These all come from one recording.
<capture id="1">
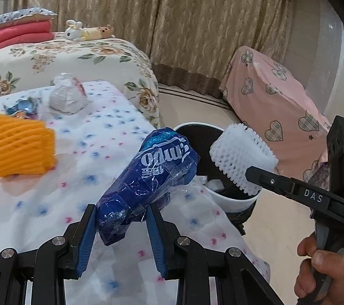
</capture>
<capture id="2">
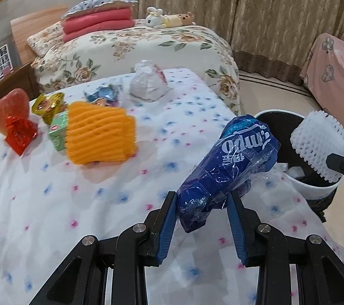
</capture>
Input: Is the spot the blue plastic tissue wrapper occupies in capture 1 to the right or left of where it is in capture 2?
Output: left
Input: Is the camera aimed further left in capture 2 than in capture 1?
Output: yes
